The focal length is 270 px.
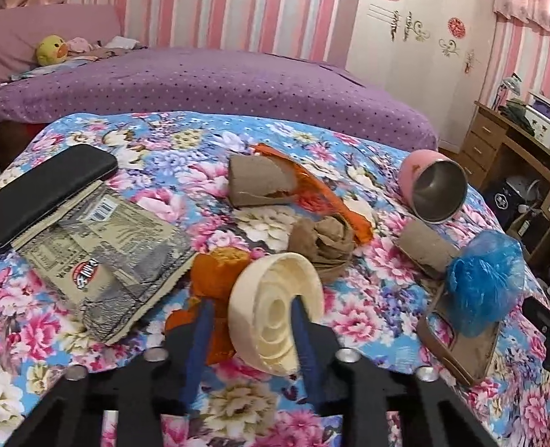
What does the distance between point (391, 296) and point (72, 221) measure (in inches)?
9.59

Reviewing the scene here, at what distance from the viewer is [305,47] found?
2362 millimetres

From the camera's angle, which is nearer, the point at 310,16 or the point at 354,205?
the point at 354,205

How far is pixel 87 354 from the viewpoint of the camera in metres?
0.107

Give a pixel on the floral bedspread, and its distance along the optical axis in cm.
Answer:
(251,420), 10.5 cm

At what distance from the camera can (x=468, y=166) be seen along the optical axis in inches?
72.02

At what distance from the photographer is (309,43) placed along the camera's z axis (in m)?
2.331

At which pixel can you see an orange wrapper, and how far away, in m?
(321,196), 0.217 m

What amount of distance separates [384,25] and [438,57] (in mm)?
637

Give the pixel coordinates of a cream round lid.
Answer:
(273,310)

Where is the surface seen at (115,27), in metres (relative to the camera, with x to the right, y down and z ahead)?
(-1.541, -2.048, 1.868)

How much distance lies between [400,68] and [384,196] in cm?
237.4

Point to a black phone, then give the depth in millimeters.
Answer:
(44, 196), 173 millimeters

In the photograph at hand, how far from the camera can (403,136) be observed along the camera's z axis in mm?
930

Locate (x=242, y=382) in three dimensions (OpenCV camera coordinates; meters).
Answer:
(-0.015, 0.081, 0.121)

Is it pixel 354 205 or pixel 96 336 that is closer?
pixel 96 336

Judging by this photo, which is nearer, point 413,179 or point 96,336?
point 96,336

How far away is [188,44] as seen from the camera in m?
2.230

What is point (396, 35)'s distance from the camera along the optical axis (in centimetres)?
176.3

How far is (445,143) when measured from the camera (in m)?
2.375

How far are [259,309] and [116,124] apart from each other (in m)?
0.339

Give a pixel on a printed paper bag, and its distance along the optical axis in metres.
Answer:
(106, 262), 0.145 metres
